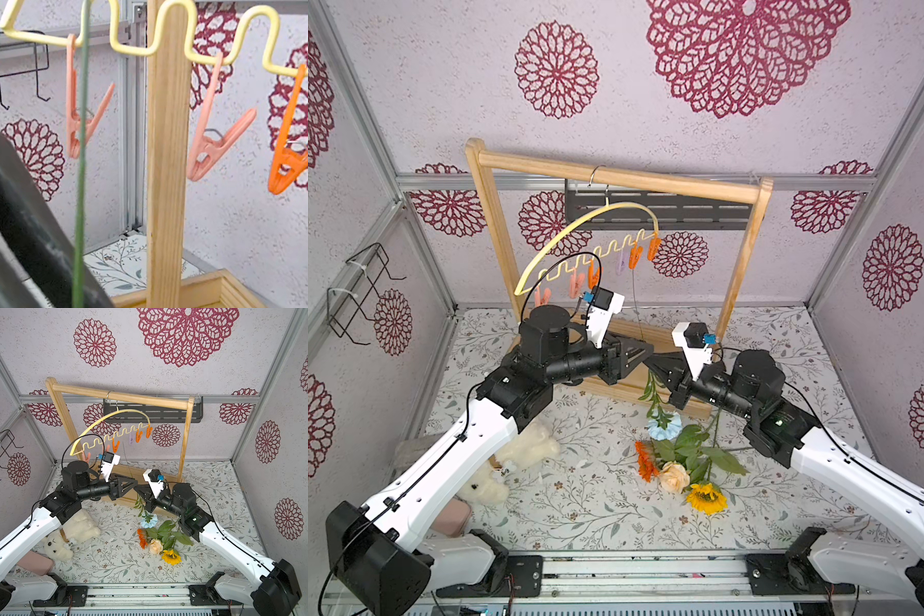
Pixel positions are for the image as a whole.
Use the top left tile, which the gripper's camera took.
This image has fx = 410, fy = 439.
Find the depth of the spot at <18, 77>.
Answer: 67.9 cm
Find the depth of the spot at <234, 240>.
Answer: 74.2 cm
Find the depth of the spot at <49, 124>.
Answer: 74.3 cm
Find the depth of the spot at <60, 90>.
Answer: 74.5 cm
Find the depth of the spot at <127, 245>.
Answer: 80.5 cm
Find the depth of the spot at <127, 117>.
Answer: 85.4 cm
